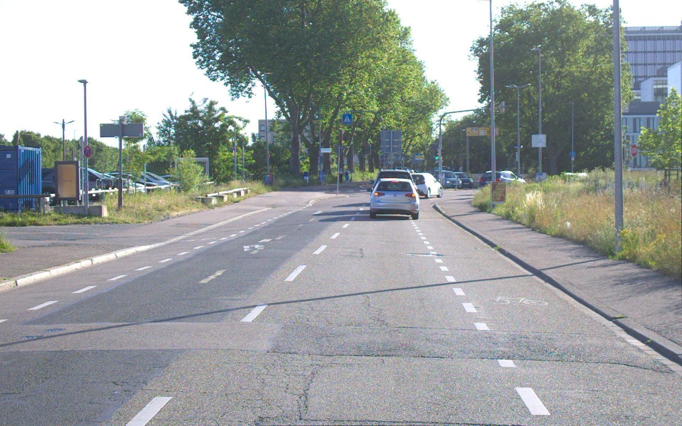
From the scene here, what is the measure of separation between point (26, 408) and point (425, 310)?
6.20 metres

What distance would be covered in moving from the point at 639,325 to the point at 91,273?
30.5ft

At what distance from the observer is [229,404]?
7941 mm

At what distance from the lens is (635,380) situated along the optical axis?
9.21m

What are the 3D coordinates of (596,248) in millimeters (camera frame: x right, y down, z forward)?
(4854, 747, 22887)

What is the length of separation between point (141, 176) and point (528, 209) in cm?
1741

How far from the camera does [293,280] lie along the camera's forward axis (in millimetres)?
16069

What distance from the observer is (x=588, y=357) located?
10253 millimetres

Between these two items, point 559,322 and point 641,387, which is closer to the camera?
point 641,387

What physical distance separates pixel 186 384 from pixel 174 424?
1.36 m

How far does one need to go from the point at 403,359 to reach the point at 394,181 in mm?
33070

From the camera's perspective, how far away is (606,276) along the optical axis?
1736 cm

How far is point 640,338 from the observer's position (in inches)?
457

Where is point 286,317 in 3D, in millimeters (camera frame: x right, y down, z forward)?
(-542, 1118, 12633)

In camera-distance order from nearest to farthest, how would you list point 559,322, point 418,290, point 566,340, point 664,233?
point 566,340 → point 559,322 → point 418,290 → point 664,233

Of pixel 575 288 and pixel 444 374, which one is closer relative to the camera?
pixel 444 374

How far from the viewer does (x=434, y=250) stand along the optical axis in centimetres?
2272

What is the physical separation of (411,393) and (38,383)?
267cm

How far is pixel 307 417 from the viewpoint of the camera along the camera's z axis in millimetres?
7613

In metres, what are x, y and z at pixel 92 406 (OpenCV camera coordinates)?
(-1.59, 1.27, 7.86)

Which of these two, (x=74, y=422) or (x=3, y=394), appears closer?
(x=74, y=422)

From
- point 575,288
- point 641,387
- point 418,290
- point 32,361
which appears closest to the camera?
point 641,387

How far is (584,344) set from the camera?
1101cm
